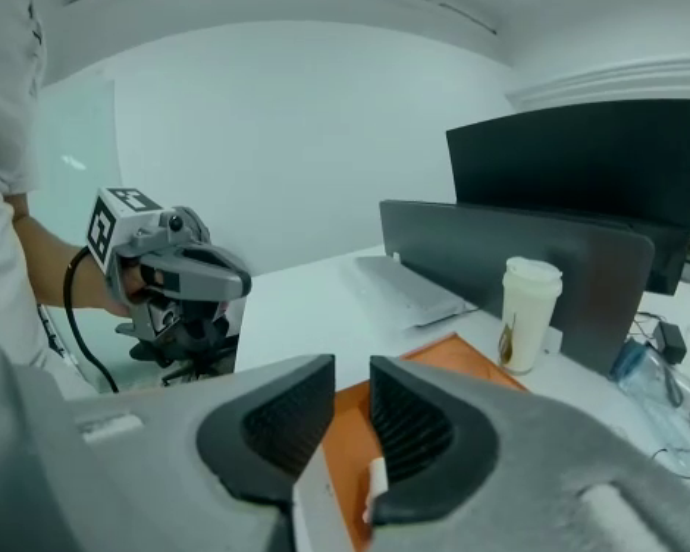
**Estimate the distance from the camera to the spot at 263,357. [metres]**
Around 0.50 m

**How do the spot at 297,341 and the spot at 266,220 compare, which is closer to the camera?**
The spot at 297,341

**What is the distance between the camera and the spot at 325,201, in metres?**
Around 1.65 m

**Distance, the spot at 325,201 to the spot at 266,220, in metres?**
Around 0.47 m

